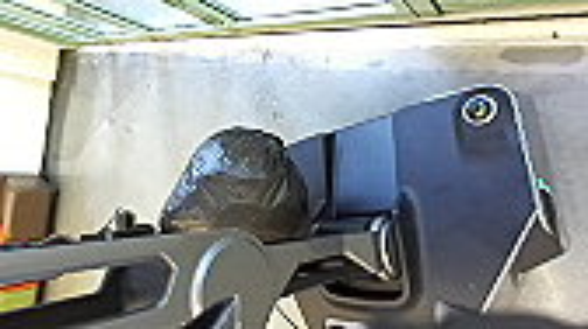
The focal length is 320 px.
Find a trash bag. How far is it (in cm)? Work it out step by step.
Pixel: (236, 180)
Edge pixels: (180, 175), (305, 189)
Size in pixels = √((305 - 180)² + (189 - 175)²) = 126 px
Physical size ≈ 23.3 cm
Depth = focal length × physical size / size in pixels = 320 × 23.3 / 126 = 59.2 cm
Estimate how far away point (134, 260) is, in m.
0.264
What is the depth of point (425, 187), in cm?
64.7
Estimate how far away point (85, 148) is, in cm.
287.3
